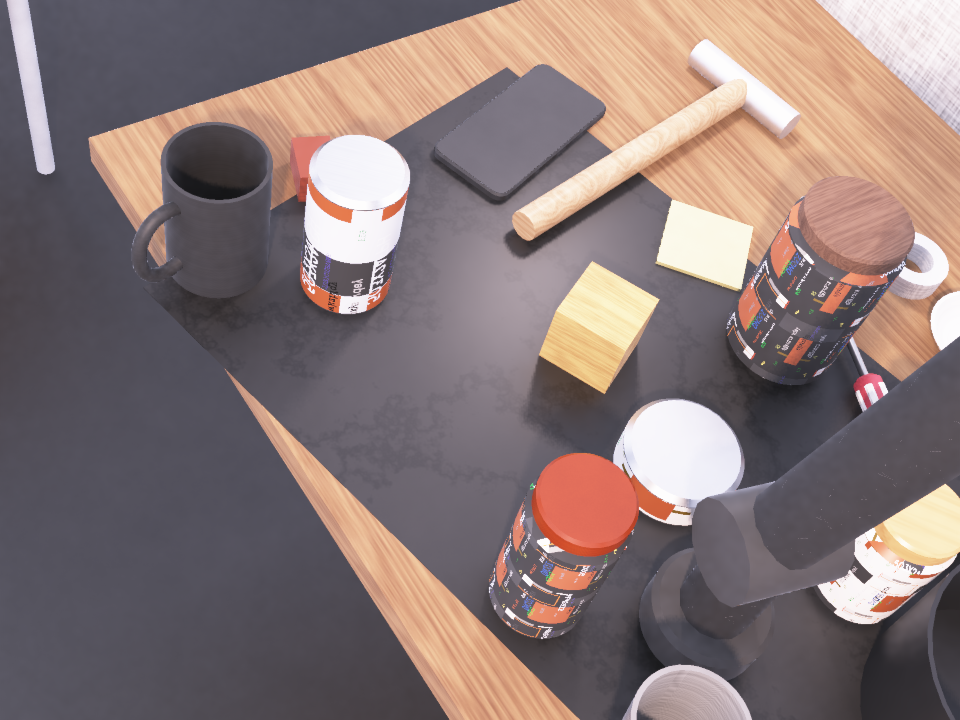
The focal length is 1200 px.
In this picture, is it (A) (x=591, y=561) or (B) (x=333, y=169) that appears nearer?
(A) (x=591, y=561)

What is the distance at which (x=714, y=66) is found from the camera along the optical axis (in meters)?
1.06

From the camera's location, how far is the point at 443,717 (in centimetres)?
155.5

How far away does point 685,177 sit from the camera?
1.00 metres

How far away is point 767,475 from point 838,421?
0.267 ft

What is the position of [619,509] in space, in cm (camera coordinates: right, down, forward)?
(7.7, 8.2, 65.7)

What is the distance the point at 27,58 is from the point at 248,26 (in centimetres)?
55.6

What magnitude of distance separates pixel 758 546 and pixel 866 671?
0.20 m

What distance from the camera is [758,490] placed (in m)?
0.66

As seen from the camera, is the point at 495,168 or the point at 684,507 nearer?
the point at 684,507

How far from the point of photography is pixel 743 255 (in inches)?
37.85

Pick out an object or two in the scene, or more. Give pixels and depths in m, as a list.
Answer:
- phone (519, 131): 0.988 m
- jar (820, 279): 0.799 m

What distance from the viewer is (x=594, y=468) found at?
2.195 ft

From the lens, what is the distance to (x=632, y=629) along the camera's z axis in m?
0.77

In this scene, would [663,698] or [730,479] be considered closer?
[663,698]

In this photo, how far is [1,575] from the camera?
155.6 cm

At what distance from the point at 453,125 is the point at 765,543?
49.0 centimetres

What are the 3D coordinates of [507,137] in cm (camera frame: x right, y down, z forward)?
(2.3, -18.2, 98.1)
